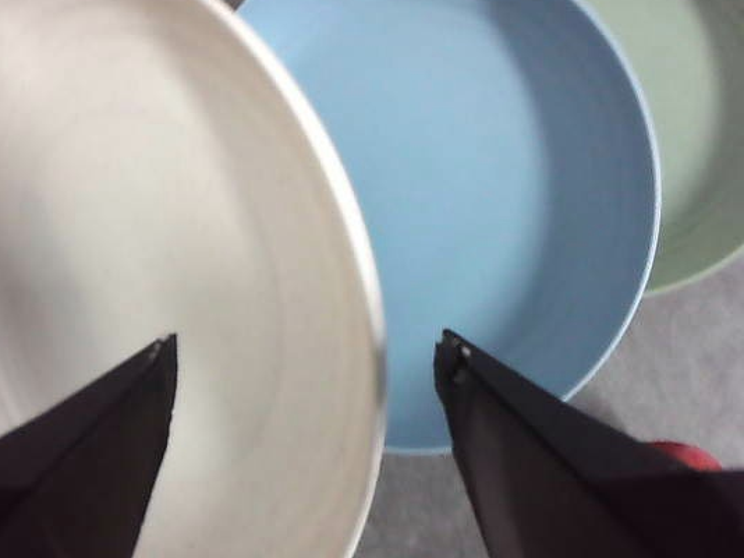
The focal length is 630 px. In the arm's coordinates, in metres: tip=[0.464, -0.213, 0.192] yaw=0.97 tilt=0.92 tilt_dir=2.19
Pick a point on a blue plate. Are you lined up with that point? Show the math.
Blue plate: at (479, 105)
Going straight down, the gripper lands at: (227, 405)
Error right in the picture ≈ 0.089 m
Error up in the picture ≈ 0.118 m
Picture right, in the arm's axes = (cos(yaw), sin(yaw)) = (cos(0.97), sin(0.97)) = (0.565, 0.825)
Picture up, in the arm's axes = (-sin(yaw), cos(yaw)) = (-0.825, 0.565)
Move = error right · picture right + error up · picture up = 0.089 · (0.565, 0.825) + 0.118 · (-0.825, 0.565) = (-0.047, 0.140) m
Goal = tip + move = (0.464, -0.213) + (-0.047, 0.140) = (0.417, -0.073) m
Length of the move = √((-0.047)² + 0.140²) = 0.148 m
Lined up (within 0.02 m)? 0.148 ≥ 0.02, so no
